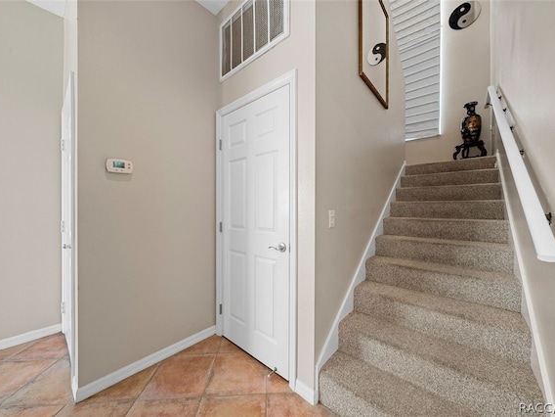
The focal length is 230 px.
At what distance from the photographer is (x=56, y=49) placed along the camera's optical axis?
8.08ft

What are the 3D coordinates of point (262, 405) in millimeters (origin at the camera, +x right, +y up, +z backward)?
(-92, -1246, -1473)

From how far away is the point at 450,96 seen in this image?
3.96 meters

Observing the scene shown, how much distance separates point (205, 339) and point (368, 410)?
156 cm

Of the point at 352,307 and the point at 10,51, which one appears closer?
the point at 352,307

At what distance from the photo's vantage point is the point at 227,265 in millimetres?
2253

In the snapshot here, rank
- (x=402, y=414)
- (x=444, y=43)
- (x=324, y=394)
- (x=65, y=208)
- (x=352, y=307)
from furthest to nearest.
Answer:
1. (x=444, y=43)
2. (x=65, y=208)
3. (x=352, y=307)
4. (x=324, y=394)
5. (x=402, y=414)

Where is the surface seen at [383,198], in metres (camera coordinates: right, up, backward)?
(1.20, 0.12, -2.58)

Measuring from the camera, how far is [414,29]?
412 cm

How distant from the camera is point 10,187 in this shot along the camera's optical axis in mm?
2200

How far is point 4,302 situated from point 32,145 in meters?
1.47

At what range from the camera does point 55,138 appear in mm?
2436

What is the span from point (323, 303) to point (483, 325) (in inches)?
36.2

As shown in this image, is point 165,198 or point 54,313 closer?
point 165,198

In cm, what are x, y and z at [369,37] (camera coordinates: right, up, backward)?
(86, 158, -213)

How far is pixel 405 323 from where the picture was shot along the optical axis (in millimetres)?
1597

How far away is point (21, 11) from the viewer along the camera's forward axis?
89.8 inches

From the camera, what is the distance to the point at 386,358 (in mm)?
1435

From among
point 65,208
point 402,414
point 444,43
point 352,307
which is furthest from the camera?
point 444,43

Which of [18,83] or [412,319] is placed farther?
[18,83]

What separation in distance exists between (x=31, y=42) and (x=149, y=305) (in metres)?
2.79

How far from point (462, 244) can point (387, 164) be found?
3.95 ft

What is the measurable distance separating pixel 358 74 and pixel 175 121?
165cm
